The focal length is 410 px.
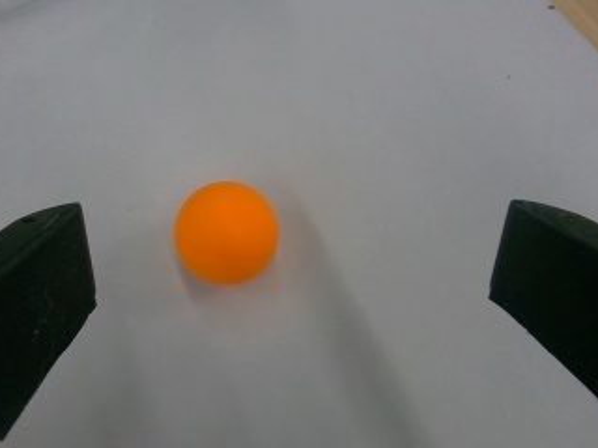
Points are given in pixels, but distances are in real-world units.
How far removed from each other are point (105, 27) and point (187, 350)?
17.4cm

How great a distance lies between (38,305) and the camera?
0.064 metres

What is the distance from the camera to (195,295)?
0.548 ft

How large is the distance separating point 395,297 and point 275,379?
6.0 centimetres

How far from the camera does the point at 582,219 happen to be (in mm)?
83

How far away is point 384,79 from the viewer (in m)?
0.211

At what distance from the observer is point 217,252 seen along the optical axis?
5.59 inches

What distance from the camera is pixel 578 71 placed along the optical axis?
0.727 ft

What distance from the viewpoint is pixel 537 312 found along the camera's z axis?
0.084 metres

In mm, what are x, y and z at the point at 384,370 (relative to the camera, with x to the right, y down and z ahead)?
(33, 58, 165)

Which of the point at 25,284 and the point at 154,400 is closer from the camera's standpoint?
the point at 25,284

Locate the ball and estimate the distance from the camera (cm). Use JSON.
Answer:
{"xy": [228, 230], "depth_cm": 14.0}

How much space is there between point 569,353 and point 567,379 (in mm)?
115

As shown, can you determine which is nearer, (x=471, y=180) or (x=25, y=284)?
(x=25, y=284)

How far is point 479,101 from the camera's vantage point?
0.211 m

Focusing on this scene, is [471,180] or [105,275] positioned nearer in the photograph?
[105,275]

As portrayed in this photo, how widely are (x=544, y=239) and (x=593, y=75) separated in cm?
19.2

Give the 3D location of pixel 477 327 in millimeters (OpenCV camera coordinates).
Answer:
(73, 43, 174)
